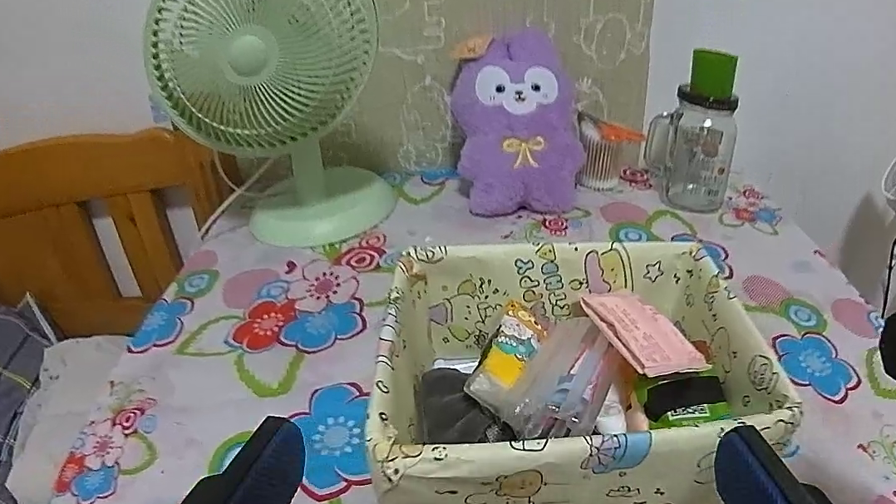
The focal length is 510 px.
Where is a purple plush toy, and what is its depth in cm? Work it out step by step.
Pixel: (512, 100)
Edges: (463, 130), (574, 116)
Apparent span = √((574 − 463)² + (130 − 116)²) = 112 px
Physical span ≈ 12.4 cm
Depth = focal length × physical span ÷ apparent span = 510 × 12.4 ÷ 112 = 56.5 cm
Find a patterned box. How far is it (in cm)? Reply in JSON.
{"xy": [531, 494], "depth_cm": 20.3}
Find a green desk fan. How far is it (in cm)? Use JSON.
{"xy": [263, 21], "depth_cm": 33.7}
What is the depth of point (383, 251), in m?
0.495
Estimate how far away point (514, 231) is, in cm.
52.9
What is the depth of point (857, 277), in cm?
84.9
